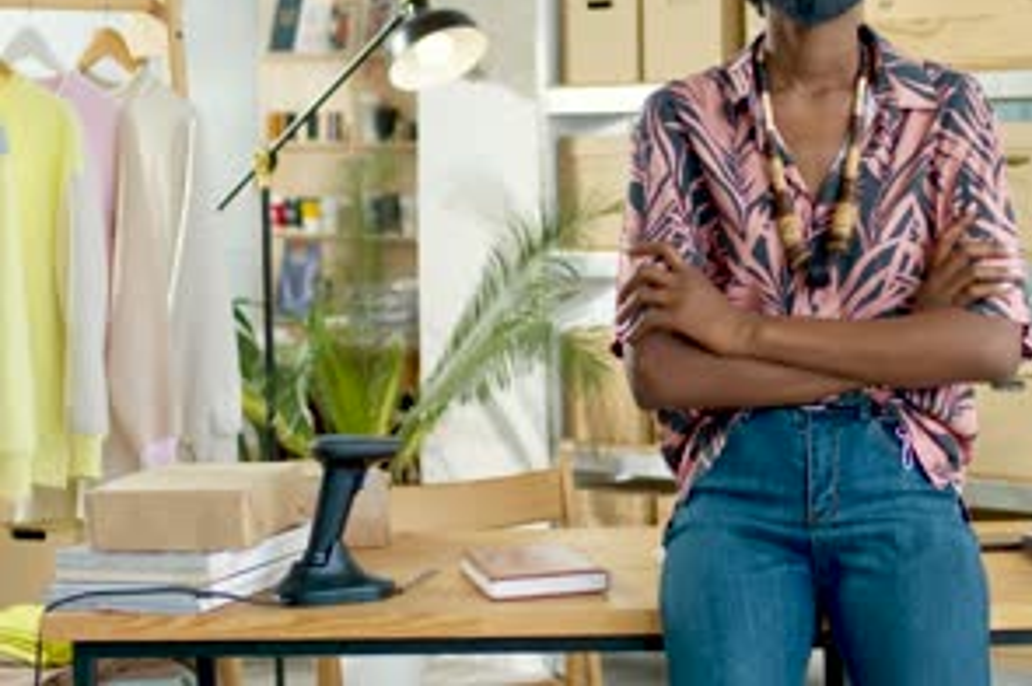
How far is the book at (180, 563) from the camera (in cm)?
314.3
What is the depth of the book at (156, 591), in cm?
312.1
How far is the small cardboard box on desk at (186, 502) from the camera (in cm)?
314.3
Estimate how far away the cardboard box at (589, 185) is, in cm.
668.0
